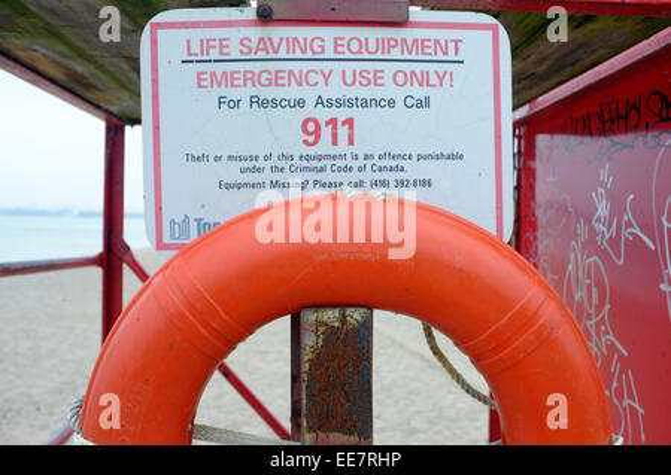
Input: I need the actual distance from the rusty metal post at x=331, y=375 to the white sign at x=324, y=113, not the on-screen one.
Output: approx. 440 mm
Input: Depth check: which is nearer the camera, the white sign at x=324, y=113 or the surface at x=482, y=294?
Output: the surface at x=482, y=294
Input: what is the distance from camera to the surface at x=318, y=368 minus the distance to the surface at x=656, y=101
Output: approx. -408 mm
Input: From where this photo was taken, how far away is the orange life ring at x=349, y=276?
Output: approx. 1072 mm
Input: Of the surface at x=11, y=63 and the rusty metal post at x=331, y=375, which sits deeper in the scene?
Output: the surface at x=11, y=63
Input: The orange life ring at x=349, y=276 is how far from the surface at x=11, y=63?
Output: approx. 1043 mm
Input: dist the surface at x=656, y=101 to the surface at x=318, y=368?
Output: approx. 976 mm
